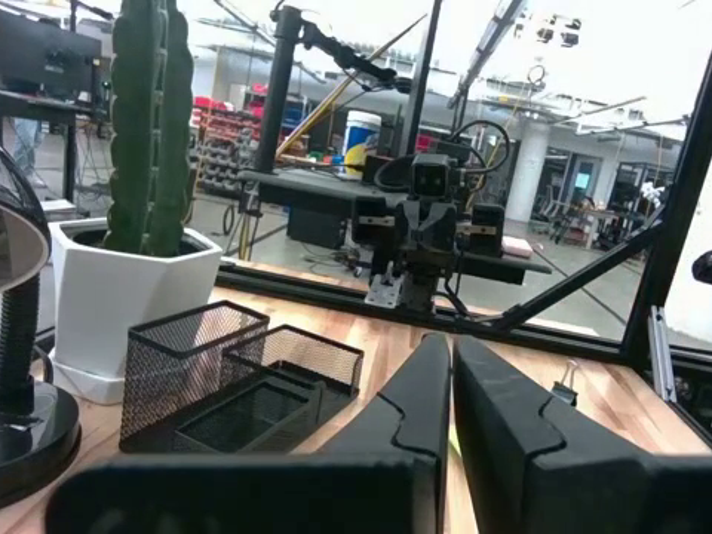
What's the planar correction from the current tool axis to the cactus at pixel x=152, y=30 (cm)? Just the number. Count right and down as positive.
(-22.1, -10.8)

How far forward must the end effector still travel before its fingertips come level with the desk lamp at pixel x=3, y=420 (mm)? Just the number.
171

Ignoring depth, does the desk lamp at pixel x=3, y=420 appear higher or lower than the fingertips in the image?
Lower.

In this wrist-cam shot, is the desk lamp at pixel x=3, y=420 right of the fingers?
No.

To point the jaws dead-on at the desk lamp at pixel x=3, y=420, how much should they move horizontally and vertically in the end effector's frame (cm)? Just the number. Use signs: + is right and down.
(-28.5, 15.0)

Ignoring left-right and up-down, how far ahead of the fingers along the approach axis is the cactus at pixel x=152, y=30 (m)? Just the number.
0.337

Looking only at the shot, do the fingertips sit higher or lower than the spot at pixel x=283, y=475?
Higher.

